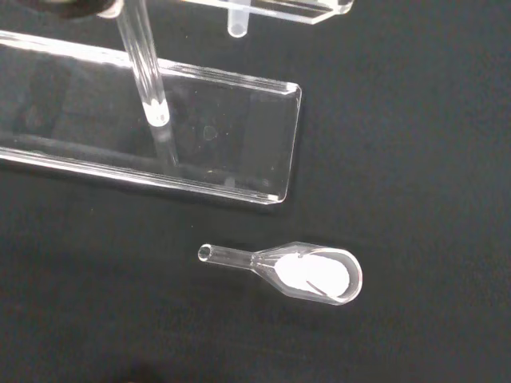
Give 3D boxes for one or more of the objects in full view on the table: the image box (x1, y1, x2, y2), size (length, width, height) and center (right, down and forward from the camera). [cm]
- clear glass weighing funnel: [198, 242, 362, 306], [10.7, 3.4, 1.9], [1.6, 4.9, 31.8] cm

